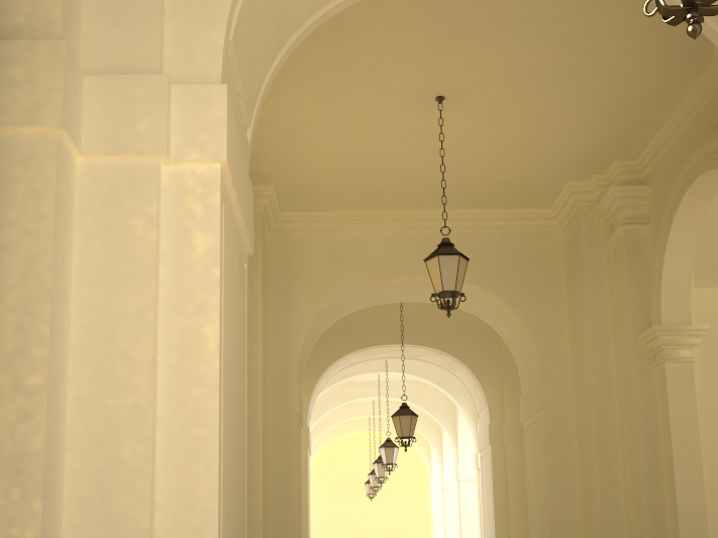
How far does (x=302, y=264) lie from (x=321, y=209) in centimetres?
87

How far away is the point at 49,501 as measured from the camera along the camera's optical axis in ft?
12.4

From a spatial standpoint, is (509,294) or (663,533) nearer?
(663,533)

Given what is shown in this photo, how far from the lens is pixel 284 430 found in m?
12.6

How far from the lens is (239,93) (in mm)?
5608

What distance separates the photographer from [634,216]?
39.0 feet

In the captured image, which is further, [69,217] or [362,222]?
[362,222]

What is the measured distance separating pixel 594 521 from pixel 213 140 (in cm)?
904

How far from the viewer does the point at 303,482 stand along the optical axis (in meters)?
16.8

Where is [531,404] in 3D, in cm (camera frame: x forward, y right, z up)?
(1340, 264, -207)

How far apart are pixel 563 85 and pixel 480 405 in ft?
30.5

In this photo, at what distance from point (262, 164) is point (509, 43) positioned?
3.86 metres

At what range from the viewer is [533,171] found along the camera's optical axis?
1225 centimetres

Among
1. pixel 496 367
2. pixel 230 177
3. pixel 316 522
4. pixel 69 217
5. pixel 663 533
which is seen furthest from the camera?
pixel 316 522

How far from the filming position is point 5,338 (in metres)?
3.91

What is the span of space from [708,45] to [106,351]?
7.55 meters

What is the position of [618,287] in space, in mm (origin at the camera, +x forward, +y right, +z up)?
(11978, 3483, -255)

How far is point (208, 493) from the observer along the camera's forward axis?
4.11 metres

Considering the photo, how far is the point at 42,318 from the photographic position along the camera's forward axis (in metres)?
3.94

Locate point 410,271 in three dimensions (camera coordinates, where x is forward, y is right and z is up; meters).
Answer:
(13.42, 0.77, -0.04)

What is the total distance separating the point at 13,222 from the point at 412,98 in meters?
6.81

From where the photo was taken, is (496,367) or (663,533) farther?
(496,367)

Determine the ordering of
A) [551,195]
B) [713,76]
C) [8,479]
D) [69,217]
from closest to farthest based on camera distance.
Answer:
1. [8,479]
2. [69,217]
3. [713,76]
4. [551,195]
